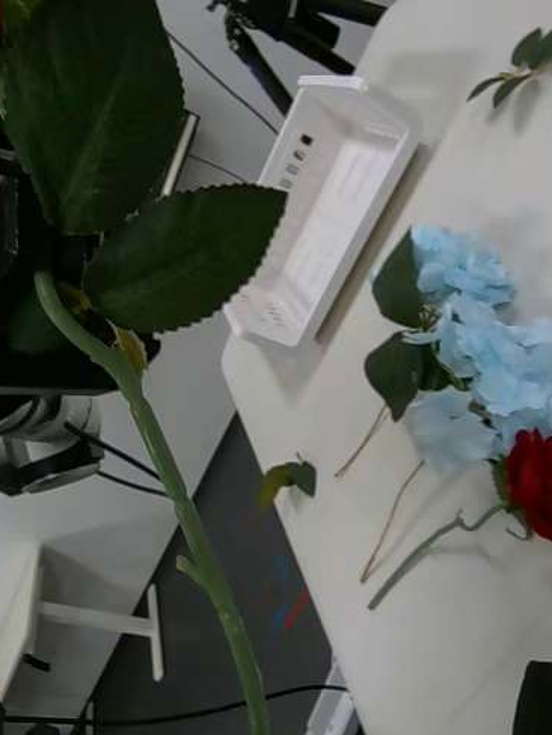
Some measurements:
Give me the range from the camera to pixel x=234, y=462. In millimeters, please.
2898 mm.

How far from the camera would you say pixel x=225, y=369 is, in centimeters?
119.6 cm.

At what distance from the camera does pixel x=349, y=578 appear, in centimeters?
64.3 cm.

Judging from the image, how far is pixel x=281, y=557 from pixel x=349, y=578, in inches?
67.0 in.

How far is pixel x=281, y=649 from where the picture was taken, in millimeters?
2070 mm.

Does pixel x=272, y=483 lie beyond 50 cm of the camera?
Yes.

